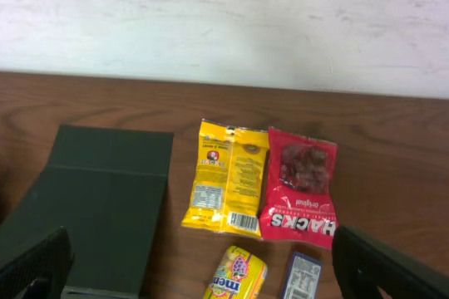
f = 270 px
Vertically in the image, from the red crinkly snack packet located at (298, 217) to the yellow packet located at (234, 145): up or down?
Up.

Is the gripper to the left or right of the red crinkly snack packet located at (298, 217) in the image?
Left.

In this photo, is the yellow packet located at (234, 145) on the left or the right side of the gripper?
Right.

